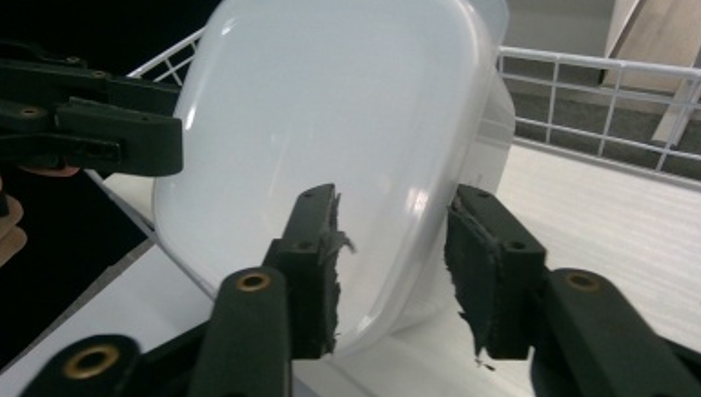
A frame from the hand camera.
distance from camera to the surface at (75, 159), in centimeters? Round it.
18 centimeters

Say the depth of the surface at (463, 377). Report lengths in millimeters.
314 millimeters

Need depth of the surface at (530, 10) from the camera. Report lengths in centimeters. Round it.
146 centimeters

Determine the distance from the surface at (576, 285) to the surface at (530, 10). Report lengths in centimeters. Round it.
170 centimeters

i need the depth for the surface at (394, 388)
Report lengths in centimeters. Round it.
32 centimeters

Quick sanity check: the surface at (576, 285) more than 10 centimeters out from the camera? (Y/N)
N

